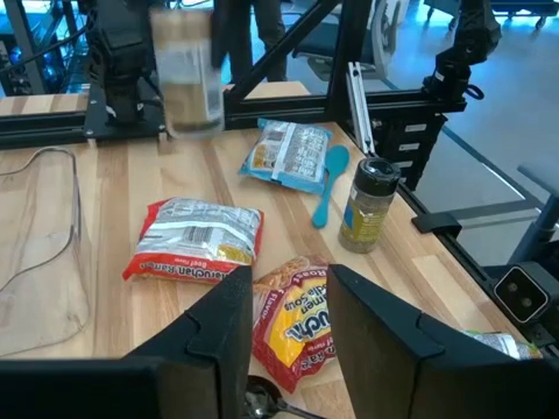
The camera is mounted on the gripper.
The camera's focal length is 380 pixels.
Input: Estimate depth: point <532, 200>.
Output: Approximately 195.8 cm.
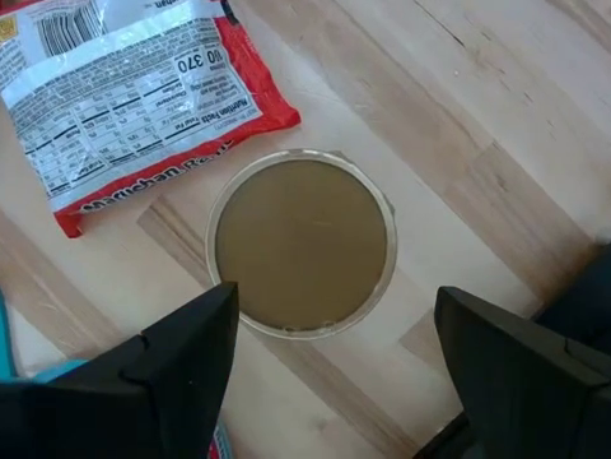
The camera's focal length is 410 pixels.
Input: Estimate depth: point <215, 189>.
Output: Approximately 23.4 cm.
